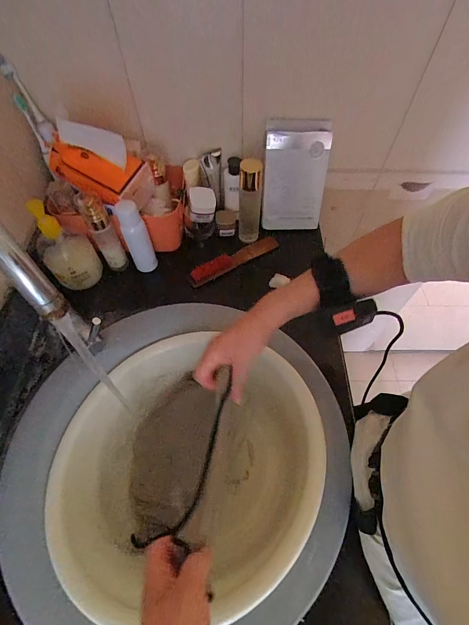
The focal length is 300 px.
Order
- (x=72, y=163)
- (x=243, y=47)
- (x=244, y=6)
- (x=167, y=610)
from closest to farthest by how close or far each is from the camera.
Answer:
1. (x=167, y=610)
2. (x=244, y=6)
3. (x=243, y=47)
4. (x=72, y=163)

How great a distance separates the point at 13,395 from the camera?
471 millimetres

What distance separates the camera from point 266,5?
0.991 feet

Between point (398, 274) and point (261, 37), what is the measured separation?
323mm

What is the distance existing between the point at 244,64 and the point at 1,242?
0.42 m

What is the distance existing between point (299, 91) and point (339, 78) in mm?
60

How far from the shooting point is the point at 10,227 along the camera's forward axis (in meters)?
0.58

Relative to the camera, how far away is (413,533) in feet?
0.76

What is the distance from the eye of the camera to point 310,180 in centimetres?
63.4

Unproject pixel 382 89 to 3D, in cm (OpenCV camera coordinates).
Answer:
(26.0, -38.4, 53.5)

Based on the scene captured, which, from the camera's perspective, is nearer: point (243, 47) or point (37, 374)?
point (243, 47)

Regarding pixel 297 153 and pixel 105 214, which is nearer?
pixel 105 214

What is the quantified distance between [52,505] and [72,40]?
75.6cm

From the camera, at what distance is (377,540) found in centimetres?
31.5

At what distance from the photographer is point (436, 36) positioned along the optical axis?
1.556 ft

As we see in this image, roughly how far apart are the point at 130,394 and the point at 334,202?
2.020 ft

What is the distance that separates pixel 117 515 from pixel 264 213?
0.62 metres

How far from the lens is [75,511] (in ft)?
1.33

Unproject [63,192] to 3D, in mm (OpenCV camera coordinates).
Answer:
(-316, -220, 587)

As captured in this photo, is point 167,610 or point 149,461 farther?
point 149,461

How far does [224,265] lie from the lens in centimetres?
61.5

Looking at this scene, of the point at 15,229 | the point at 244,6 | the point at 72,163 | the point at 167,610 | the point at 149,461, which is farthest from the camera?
the point at 15,229

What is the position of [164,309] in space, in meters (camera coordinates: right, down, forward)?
(-0.126, -0.003, 0.550)
